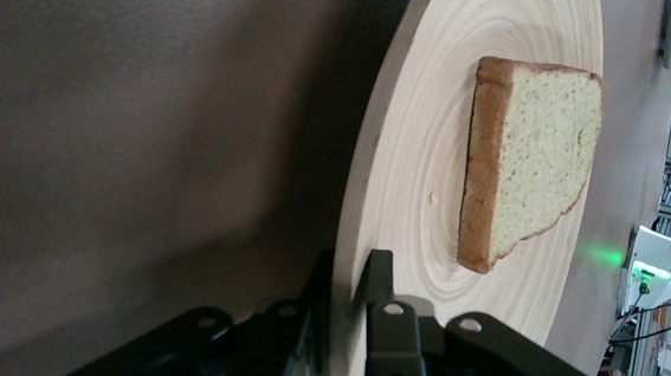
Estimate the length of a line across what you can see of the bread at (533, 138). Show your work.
True size ≈ 10.3 cm
Endpoints: (521, 239), (543, 64)
Apparent size = sqrt((543 - 521)^2 + (239 - 64)^2) = 176 px
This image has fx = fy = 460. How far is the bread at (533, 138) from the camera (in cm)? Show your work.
Depth = focal length * true size / apparent size = 460 * 10.3 / 176 = 26.9 cm
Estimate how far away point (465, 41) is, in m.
0.211
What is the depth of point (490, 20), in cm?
22.4
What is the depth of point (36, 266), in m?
0.108
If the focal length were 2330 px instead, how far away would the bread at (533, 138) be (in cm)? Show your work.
Depth = focal length * true size / apparent size = 2330 * 10.3 / 176 = 136.4 cm
